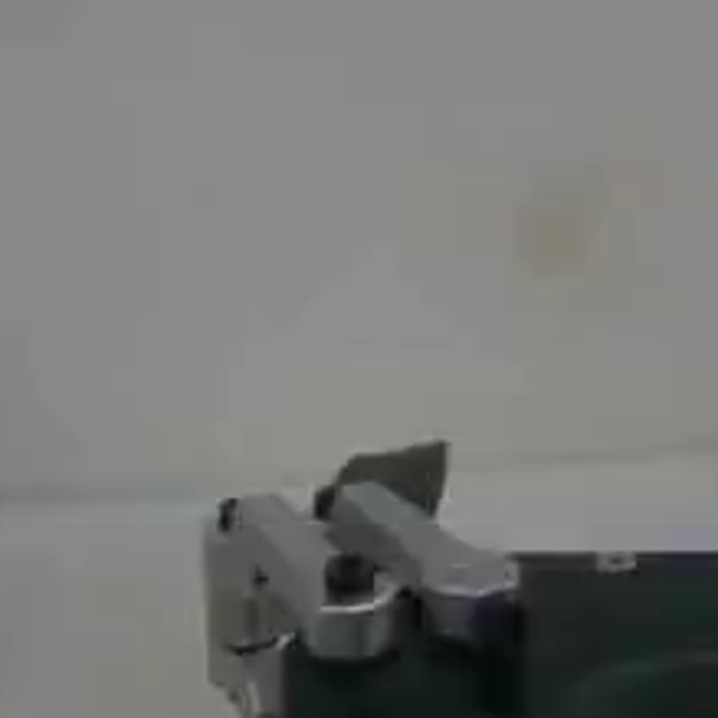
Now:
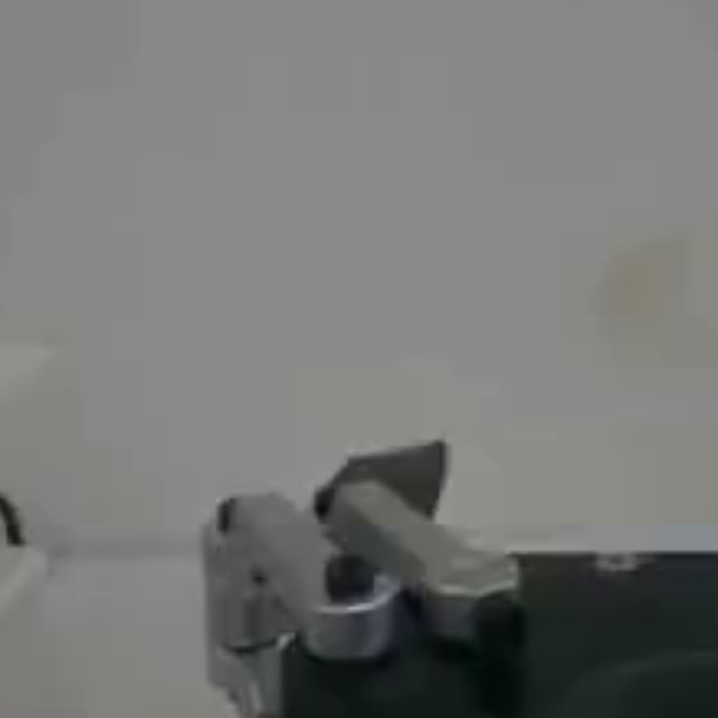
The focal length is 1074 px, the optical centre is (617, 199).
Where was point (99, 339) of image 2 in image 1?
[13, 287]
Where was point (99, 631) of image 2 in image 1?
[21, 575]
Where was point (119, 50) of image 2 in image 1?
out of view
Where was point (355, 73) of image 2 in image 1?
[264, 14]
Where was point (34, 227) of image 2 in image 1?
out of view
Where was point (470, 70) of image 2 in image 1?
[381, 9]
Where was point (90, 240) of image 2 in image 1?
out of view
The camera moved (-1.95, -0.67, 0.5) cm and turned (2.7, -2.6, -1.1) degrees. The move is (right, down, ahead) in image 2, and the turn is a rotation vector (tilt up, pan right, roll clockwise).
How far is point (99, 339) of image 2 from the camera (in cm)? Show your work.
Match in image 1: (13, 287)
Lens distortion: too large to triangulate
Estimated depth ≈ 58.6 cm
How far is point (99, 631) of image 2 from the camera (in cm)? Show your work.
Match in image 1: (21, 575)
Lens distortion: too large to triangulate
Estimated depth ≈ 51.8 cm
